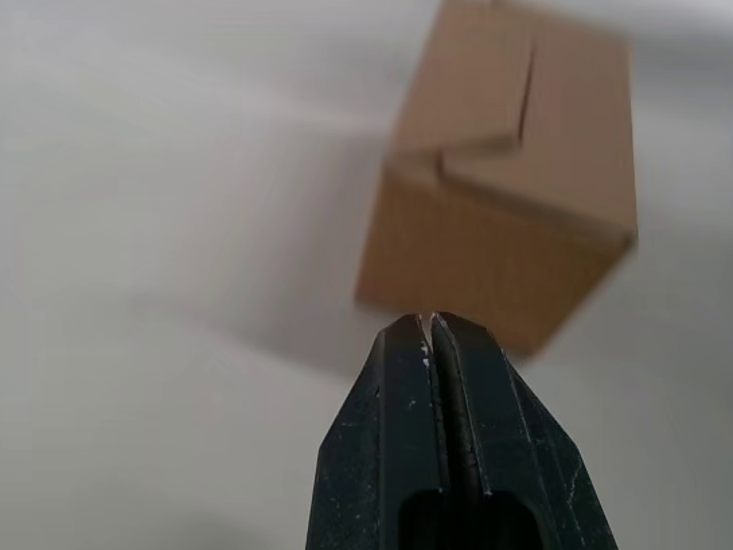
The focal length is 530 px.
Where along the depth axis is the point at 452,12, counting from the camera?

About 7.4 inches.

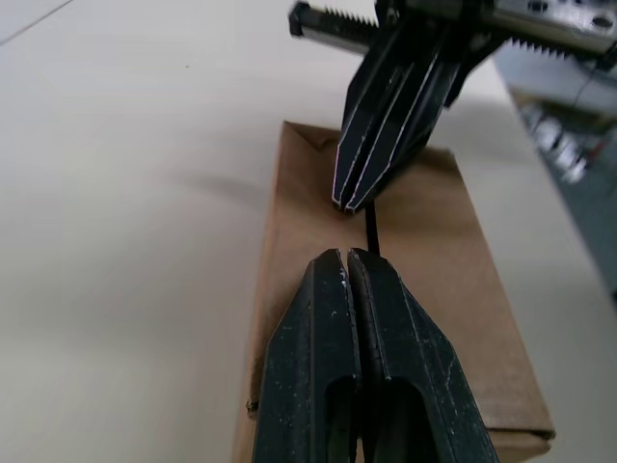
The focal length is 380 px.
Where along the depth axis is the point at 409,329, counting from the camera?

About 2.5 inches.

